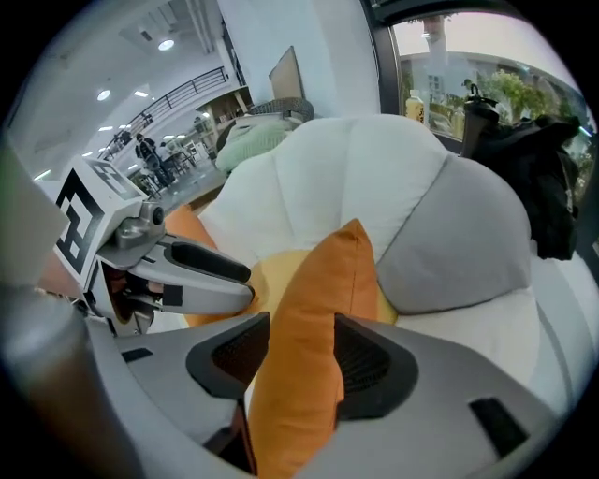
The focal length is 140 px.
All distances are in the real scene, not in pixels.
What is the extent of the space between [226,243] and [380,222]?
43.7 cm

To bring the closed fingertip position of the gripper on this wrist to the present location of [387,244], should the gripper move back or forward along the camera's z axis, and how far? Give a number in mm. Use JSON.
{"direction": "forward", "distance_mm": 186}

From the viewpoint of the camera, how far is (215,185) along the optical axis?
1254 mm

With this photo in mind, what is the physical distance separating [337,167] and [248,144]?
36.5 cm

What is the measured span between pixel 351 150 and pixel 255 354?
401mm

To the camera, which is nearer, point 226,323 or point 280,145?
point 226,323

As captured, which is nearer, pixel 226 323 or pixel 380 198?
pixel 226 323

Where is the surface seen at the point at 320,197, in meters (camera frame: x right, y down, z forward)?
(0.054, -0.123, 0.360)

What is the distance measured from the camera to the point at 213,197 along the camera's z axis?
1.255m

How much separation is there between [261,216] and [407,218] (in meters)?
0.385

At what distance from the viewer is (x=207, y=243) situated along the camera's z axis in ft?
1.042

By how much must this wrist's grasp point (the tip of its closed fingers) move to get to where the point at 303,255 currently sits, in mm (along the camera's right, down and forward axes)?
(18, -18, 311)

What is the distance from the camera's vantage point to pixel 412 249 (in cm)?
23.0

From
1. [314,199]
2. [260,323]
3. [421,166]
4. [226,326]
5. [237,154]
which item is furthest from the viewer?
[237,154]

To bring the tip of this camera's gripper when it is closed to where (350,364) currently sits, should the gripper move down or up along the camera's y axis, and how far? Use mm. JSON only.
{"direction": "down", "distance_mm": 34}

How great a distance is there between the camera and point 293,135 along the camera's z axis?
0.363m

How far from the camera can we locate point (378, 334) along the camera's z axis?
6.6cm

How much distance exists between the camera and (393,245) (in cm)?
27.8

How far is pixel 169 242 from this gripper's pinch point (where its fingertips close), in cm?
13.6

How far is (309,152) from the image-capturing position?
1.107 feet

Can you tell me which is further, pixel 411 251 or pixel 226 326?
pixel 411 251

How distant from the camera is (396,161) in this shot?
0.231m

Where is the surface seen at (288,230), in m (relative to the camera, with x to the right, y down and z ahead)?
(-0.035, -0.042, 0.434)

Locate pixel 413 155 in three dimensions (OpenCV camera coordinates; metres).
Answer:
(0.224, -0.175, 0.206)

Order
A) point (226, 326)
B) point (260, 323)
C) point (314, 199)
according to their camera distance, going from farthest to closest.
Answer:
point (314, 199) > point (260, 323) > point (226, 326)

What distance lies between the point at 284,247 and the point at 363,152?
0.340m

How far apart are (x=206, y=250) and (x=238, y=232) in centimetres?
30.4
